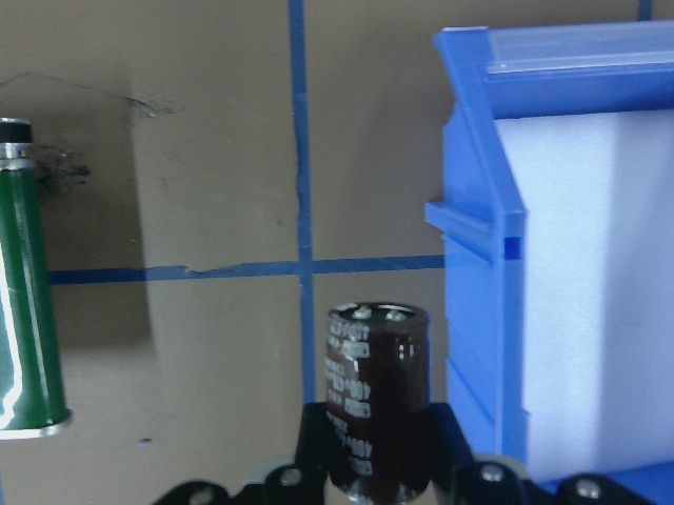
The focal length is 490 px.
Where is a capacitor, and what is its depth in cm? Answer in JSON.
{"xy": [377, 339], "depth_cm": 13.4}
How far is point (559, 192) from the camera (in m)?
0.336
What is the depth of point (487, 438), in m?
0.269
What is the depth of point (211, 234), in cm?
33.4
